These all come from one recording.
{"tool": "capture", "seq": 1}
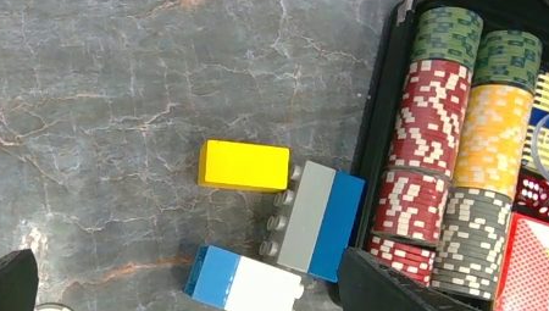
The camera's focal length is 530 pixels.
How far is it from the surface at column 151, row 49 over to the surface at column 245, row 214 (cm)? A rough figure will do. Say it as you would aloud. Twelve centimetres.
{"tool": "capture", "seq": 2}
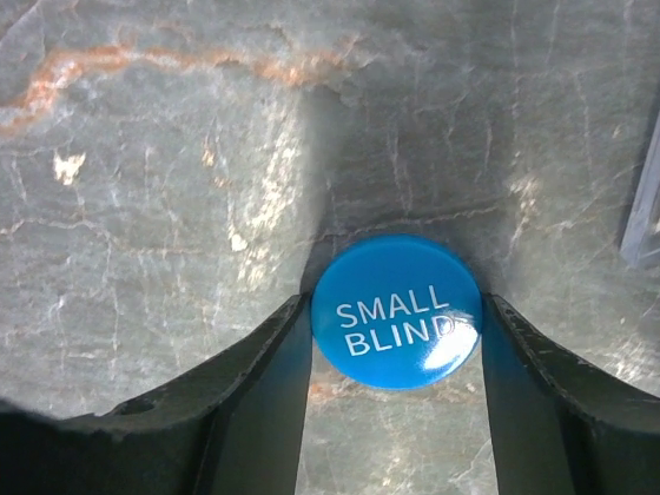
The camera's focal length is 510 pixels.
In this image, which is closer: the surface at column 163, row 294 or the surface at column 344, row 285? The surface at column 344, row 285.
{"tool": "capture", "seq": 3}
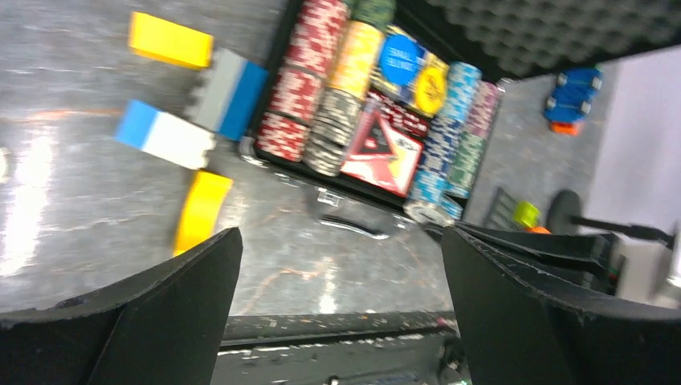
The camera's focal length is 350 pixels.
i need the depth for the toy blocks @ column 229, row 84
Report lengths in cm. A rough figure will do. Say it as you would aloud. Twenty-eight centimetres.
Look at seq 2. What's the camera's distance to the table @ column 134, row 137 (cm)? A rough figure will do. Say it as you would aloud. Fourteen centimetres.
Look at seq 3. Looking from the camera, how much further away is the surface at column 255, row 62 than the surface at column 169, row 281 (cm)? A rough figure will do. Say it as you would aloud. Twenty-three centimetres.
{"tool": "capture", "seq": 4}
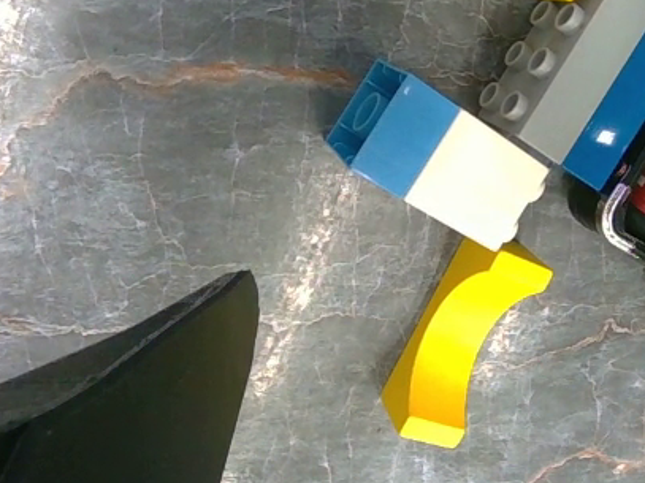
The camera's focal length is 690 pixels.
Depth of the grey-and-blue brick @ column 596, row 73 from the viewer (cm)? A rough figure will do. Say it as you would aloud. Twenty centimetres.
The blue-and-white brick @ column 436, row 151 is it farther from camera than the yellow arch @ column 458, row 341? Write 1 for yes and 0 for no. 0
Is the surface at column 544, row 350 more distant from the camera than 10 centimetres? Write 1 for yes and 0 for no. 1
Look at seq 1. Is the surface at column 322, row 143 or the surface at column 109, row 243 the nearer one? The surface at column 109, row 243.
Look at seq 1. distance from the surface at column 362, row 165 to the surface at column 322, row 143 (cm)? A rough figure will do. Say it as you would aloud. Three centimetres.
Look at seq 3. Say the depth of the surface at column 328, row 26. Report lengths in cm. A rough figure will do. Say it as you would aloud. Thirty centimetres.
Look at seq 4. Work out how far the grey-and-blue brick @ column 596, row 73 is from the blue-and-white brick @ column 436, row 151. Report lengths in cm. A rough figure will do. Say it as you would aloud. Six centimetres.
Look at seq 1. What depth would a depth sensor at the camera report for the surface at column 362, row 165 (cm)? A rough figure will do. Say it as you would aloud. Thirty-four centimetres.
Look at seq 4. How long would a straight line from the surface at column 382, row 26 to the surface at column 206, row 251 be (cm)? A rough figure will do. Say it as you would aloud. Nine centimetres.
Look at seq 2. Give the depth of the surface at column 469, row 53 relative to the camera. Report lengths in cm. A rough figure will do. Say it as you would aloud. Twelve centimetres.
